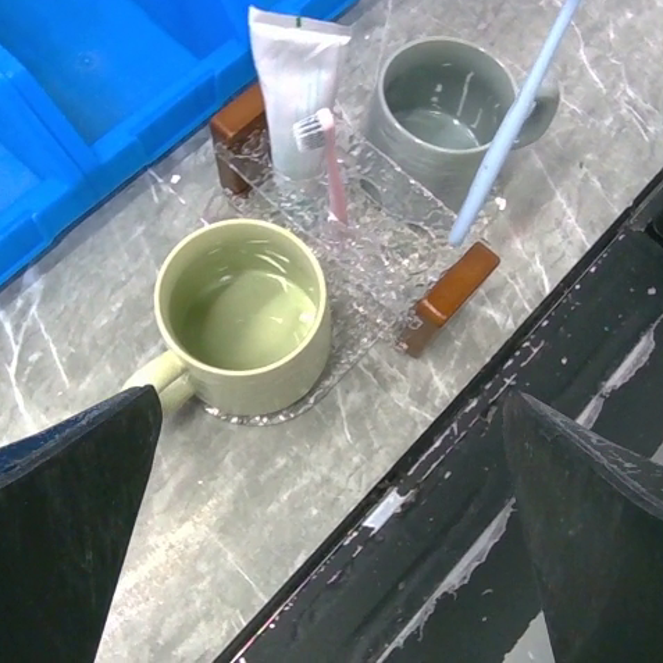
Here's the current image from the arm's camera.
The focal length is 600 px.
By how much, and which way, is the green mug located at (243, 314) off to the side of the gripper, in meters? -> Left by 0.071 meters
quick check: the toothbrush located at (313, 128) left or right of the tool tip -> Left
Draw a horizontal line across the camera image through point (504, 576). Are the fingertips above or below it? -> Above
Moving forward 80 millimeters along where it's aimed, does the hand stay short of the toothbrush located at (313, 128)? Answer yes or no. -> Yes
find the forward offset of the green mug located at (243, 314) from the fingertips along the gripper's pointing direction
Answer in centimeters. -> About 18.8 centimeters
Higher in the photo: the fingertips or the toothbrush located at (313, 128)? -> The toothbrush located at (313, 128)
